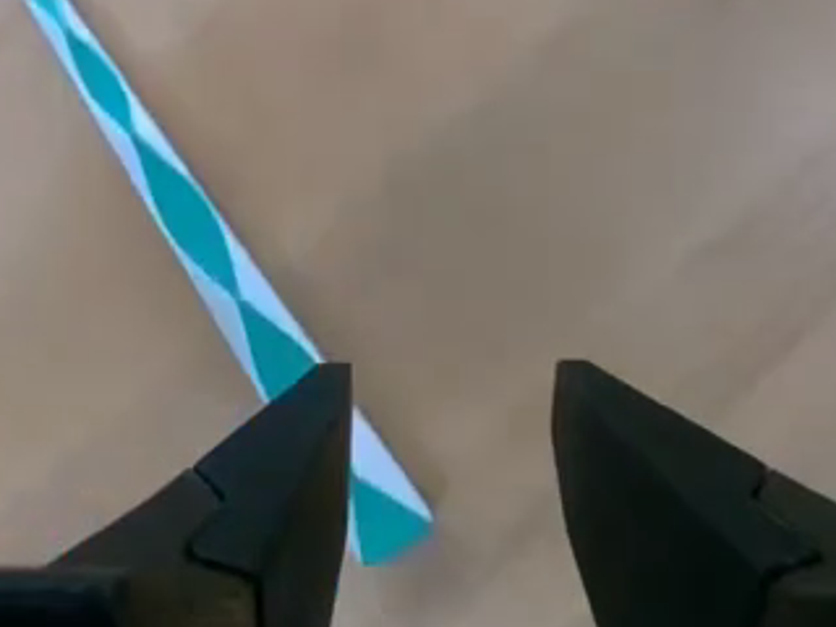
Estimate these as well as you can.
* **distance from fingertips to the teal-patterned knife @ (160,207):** 0.07 meters
